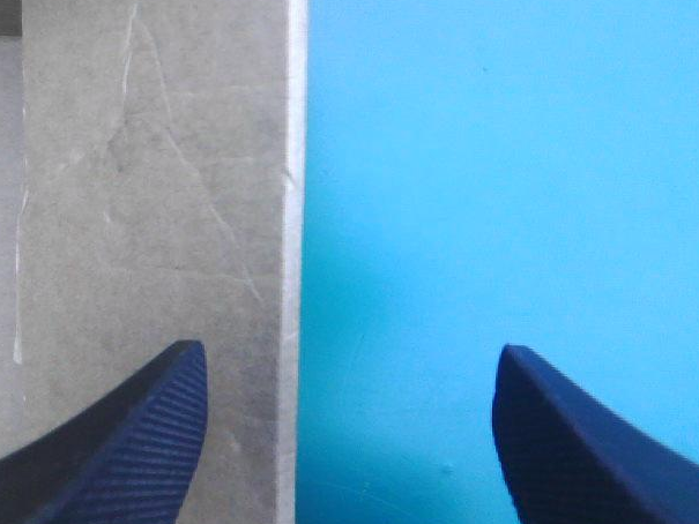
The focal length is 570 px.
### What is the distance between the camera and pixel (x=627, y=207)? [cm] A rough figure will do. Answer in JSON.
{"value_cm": 24}

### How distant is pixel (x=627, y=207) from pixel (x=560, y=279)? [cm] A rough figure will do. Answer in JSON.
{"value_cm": 4}

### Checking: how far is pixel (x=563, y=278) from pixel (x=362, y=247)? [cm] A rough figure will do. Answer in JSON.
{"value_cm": 9}

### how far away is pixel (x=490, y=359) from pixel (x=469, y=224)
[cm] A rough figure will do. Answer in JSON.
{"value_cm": 6}

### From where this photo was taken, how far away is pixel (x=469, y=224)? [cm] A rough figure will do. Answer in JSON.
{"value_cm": 24}

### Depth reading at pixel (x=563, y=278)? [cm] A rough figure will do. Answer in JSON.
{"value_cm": 24}

